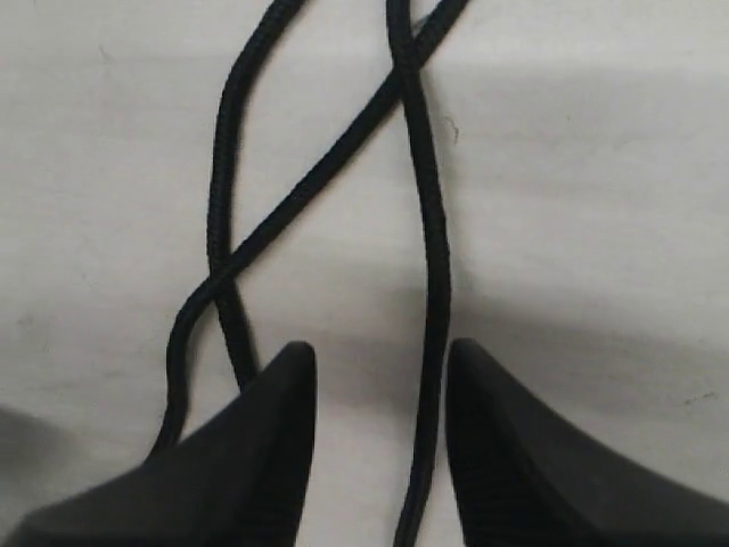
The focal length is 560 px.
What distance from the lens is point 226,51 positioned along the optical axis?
171 millimetres

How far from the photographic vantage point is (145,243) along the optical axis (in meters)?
0.19

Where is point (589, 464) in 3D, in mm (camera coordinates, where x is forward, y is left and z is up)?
(71, -28, -27)

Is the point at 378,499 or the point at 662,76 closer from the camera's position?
the point at 662,76

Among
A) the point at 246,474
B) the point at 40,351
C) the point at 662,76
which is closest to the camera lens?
the point at 246,474

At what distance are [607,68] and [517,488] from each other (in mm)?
115

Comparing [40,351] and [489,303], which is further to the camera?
[40,351]

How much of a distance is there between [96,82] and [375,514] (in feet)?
0.56

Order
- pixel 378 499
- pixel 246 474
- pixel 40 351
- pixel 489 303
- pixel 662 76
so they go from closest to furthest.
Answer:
pixel 246 474 < pixel 662 76 < pixel 489 303 < pixel 378 499 < pixel 40 351

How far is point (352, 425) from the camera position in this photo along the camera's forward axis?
7.37 inches

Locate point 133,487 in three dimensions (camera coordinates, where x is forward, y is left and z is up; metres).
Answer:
(0.063, 0.026, -0.026)

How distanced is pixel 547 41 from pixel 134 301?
0.513 feet

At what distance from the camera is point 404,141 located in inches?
6.38

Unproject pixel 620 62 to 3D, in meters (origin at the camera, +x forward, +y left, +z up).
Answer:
(0.144, -0.065, 0.048)

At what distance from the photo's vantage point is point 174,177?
185mm

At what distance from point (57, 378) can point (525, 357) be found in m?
0.17

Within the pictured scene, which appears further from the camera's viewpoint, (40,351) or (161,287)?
(40,351)

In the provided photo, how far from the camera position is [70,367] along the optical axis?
214 millimetres

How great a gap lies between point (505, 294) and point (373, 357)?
0.05 meters

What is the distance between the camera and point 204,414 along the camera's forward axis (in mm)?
203

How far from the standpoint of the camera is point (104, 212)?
0.19 m

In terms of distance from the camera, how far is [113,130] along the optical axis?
18.7 cm

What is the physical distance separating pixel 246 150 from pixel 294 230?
29 mm
